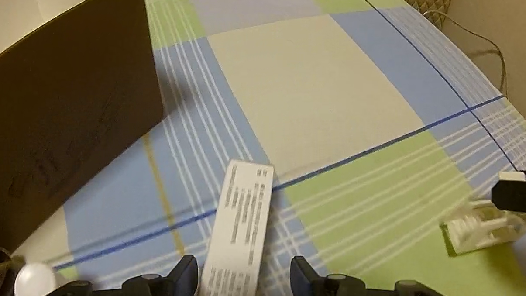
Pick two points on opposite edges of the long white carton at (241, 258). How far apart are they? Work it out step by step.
True size ≈ 2.9 cm
Edges: (206, 253), (261, 262)
Size in the image = √((261 − 206)² + (262 − 253)²) = 56 px
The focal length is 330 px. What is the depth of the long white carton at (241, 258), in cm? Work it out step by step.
Depth = focal length × true size ÷ size in the image = 330 × 2.9 ÷ 56 = 17.1 cm
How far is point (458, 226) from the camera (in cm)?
17.9
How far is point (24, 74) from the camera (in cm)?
11.3
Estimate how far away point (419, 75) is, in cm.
26.9
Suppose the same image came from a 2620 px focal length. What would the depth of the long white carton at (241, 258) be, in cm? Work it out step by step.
Depth = focal length × true size ÷ size in the image = 2620 × 2.9 ÷ 56 = 135.7 cm
